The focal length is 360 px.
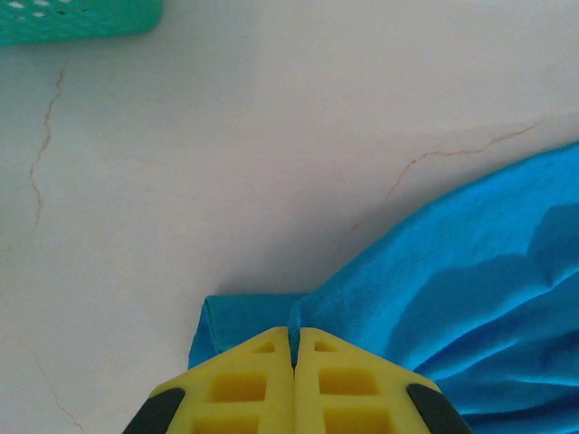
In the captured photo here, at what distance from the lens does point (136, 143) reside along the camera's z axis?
205 millimetres

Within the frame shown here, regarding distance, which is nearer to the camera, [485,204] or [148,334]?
[485,204]

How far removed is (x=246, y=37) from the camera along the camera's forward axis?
199mm

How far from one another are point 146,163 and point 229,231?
62 millimetres

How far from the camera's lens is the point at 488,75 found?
0.193m

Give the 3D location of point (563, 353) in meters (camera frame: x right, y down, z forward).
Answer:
(0.148, 0.074, 0.191)

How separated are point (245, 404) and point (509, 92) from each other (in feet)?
0.686

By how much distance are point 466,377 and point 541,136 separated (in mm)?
139

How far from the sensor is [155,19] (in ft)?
0.635

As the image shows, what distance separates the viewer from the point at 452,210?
0.188m

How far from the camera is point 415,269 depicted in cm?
18.9

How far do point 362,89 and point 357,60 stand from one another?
0.017 meters

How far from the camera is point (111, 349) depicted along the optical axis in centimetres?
21.1

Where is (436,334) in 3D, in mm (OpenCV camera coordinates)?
(78, 63, 188)

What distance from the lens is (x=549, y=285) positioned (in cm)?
18.9

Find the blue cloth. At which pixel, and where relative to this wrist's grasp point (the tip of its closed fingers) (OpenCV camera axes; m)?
[470,281], offset (0.096, 0.000, 0.098)
